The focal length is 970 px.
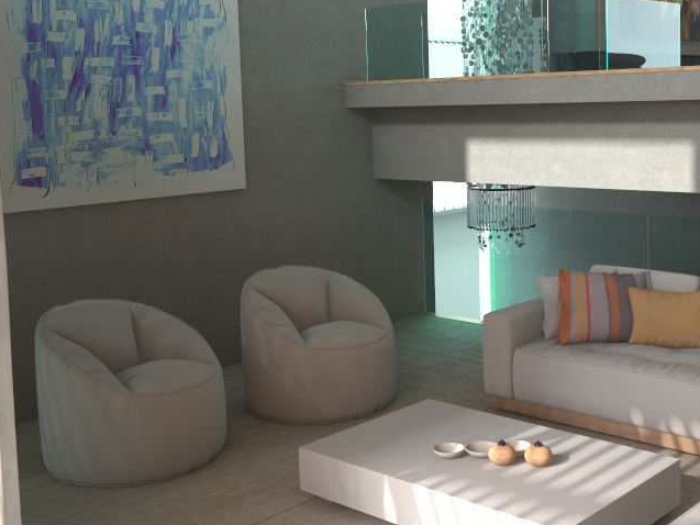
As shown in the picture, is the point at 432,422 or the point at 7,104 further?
the point at 7,104

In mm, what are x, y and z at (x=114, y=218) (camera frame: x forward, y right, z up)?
(6211, -1461, 284)

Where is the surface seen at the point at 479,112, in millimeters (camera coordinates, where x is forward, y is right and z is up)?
(6920, 936, 1083)

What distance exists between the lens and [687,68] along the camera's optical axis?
542cm

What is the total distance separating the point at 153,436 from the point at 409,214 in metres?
3.80

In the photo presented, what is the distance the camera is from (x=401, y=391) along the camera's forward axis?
6146mm

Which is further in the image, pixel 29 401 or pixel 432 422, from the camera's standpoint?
pixel 29 401

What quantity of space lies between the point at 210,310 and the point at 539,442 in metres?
3.21

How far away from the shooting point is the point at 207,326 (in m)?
6.78

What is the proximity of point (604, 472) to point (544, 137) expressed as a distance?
3070 millimetres

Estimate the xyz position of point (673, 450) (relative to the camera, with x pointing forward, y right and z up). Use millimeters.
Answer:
(4897, 1644, -961)

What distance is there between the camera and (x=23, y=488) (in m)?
4.91

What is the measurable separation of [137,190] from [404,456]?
282 centimetres

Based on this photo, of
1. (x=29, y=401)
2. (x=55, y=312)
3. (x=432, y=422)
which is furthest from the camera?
(x=29, y=401)

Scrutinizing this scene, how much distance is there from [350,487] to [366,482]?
113 mm

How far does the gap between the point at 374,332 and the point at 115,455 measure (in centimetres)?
167

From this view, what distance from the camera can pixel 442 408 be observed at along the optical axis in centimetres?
498

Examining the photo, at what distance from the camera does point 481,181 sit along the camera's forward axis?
7.00 metres

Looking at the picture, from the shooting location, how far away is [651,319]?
17.6 feet

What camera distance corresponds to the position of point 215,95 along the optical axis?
6609mm

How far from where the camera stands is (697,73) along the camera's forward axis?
5.38m

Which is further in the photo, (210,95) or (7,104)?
(210,95)

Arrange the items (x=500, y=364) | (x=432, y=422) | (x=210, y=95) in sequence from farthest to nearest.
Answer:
(x=210, y=95)
(x=500, y=364)
(x=432, y=422)
